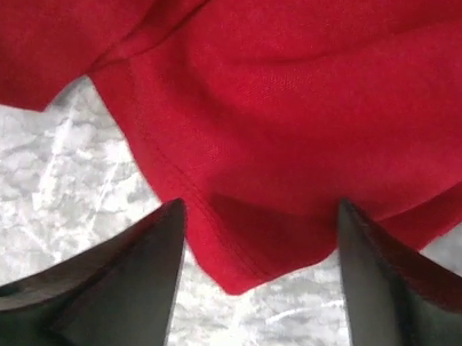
### How far away from the viewer does the red cloth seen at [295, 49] sit?
a. 29.4 centimetres
b. 13.9 centimetres
c. 6.6 centimetres
b

### In which direction and by how much should the end effector translate sideways to align with the red cloth?
right 1.1 centimetres

